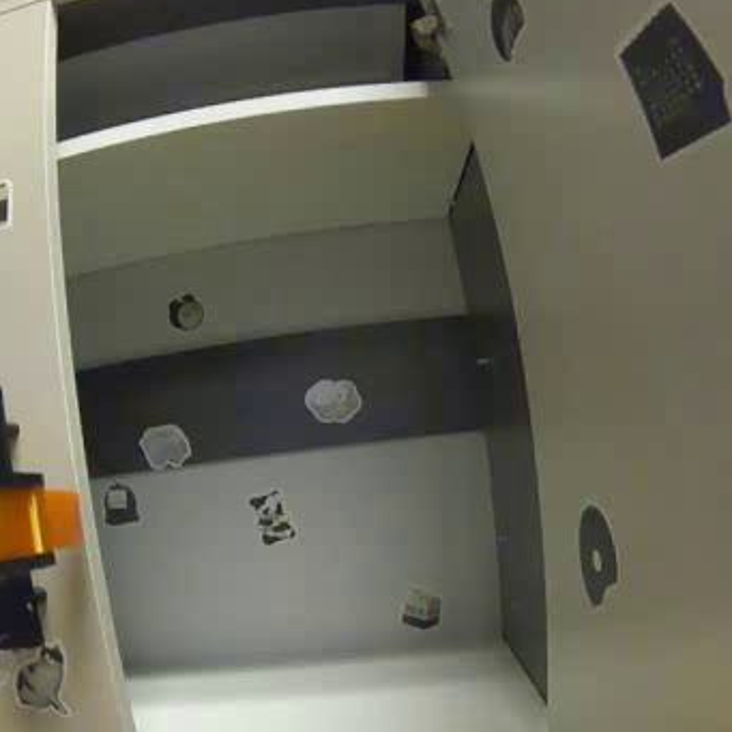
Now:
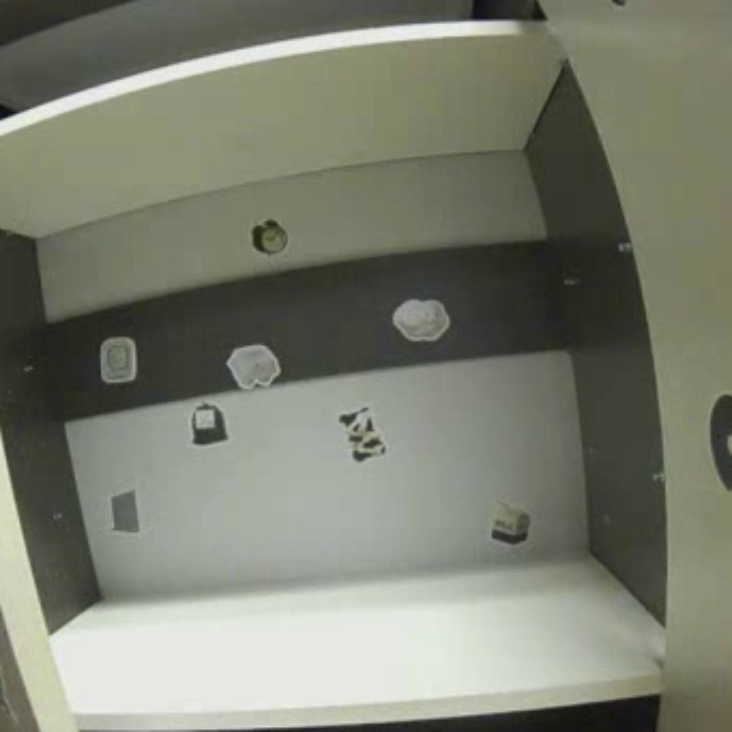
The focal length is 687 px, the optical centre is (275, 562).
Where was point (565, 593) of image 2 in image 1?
[469, 684]
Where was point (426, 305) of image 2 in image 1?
[337, 386]
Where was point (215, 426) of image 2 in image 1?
[127, 506]
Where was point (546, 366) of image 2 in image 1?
[460, 447]
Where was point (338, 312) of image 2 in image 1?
[252, 391]
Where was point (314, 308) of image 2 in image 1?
[229, 386]
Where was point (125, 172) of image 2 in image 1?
hidden
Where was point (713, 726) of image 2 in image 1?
out of view
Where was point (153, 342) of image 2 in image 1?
hidden
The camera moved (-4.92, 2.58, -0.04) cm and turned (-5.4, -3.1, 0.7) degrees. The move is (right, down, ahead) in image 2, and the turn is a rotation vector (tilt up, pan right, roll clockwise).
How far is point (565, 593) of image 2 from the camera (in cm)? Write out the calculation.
Same point in image 1: (469, 684)
Lens distortion: too large to triangulate
Depth ≈ 50.2 cm
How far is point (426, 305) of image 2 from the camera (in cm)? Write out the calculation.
Same point in image 1: (337, 386)
Lens distortion: too large to triangulate
Depth ≈ 56.8 cm
